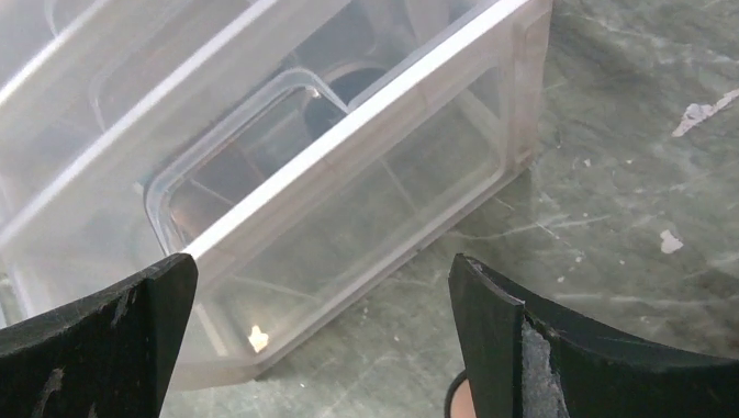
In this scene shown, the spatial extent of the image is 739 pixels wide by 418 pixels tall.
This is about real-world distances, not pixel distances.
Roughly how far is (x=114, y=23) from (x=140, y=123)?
0.065 metres

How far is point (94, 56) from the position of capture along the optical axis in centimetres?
21.1

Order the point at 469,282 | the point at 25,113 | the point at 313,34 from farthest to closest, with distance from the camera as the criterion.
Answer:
the point at 25,113, the point at 313,34, the point at 469,282

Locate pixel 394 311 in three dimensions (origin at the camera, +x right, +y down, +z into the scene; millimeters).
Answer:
(16, 66, 309)

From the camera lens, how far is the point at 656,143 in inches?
11.61

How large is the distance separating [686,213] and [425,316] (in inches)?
6.34

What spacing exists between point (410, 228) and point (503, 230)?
0.190ft

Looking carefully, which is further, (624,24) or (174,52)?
(624,24)

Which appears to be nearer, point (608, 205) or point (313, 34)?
point (313, 34)

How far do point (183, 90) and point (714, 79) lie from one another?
30.3cm

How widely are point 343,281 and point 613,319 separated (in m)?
0.161

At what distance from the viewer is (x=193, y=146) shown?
181 millimetres

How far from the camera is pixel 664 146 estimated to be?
29.3cm

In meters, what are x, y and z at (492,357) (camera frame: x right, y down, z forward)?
(0.027, 0.033, 0.109)

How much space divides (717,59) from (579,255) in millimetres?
146

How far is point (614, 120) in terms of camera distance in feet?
1.000

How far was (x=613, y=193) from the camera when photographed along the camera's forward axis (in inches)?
11.56

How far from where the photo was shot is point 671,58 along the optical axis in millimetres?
306

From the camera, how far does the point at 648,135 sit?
297 mm

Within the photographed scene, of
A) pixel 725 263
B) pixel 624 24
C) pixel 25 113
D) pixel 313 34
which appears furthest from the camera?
pixel 624 24

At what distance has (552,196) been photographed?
0.991 feet

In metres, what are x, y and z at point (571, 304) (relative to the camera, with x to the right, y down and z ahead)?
(0.117, 0.055, 0.283)
